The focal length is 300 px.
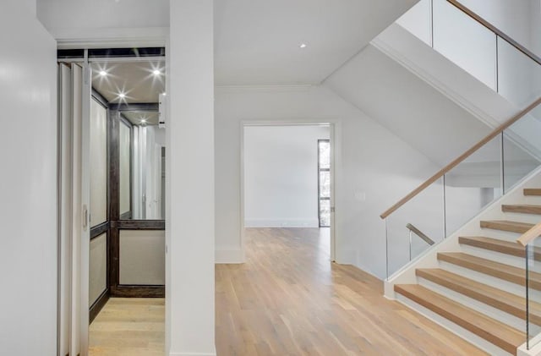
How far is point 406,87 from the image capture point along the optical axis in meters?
3.74

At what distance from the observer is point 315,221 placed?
850 centimetres

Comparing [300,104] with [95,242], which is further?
[300,104]

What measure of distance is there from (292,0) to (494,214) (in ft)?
10.4

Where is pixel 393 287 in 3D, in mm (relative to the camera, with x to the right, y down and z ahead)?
(1365, 1219, 3295)

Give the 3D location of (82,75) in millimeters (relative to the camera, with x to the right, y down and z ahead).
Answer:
(-1326, -721, 2094)

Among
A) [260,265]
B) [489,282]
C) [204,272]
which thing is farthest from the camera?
[260,265]

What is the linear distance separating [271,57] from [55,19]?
7.29ft

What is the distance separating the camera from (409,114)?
13.5ft

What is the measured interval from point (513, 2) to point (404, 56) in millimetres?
2940

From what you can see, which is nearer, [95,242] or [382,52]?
[95,242]

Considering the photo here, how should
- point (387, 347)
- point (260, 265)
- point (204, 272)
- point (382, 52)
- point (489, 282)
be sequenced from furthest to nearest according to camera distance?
point (260, 265), point (382, 52), point (489, 282), point (387, 347), point (204, 272)

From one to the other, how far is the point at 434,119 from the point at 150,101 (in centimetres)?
354

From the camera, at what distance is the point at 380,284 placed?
12.3ft

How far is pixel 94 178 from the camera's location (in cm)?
273

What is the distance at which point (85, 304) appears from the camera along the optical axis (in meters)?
2.13

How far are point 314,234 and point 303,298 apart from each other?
4.05 meters

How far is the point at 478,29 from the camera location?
11.7 ft

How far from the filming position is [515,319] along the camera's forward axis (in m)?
2.37

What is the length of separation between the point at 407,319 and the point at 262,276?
74.4 inches

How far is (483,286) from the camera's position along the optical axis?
110 inches

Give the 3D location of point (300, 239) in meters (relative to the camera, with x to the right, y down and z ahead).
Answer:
(0.67, 1.38, 6.65)

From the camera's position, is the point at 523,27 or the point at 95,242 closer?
the point at 95,242
